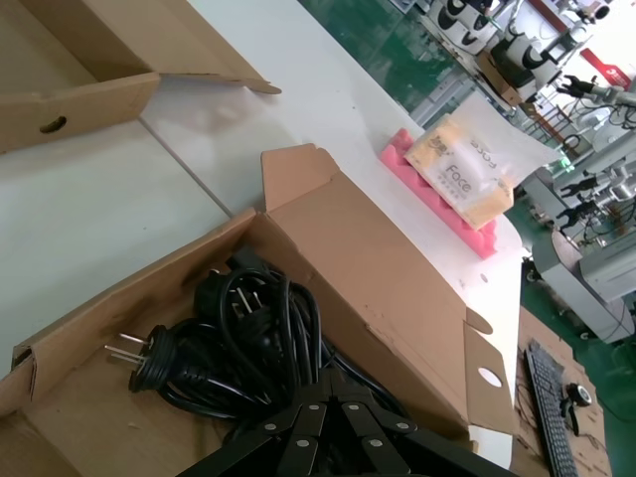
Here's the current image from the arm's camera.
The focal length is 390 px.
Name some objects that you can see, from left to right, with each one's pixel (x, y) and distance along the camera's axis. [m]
- brown cardboard box: [69, 68]; 0.336 m
- brown cardboard box: [72, 410]; 0.198 m
- black power cable: [254, 339]; 0.219 m
- white tissue pack: [474, 159]; 0.539 m
- brown cardboard box: [497, 81]; 1.626 m
- black keyboard: [545, 374]; 1.258 m
- brown cardboard box: [590, 456]; 1.184 m

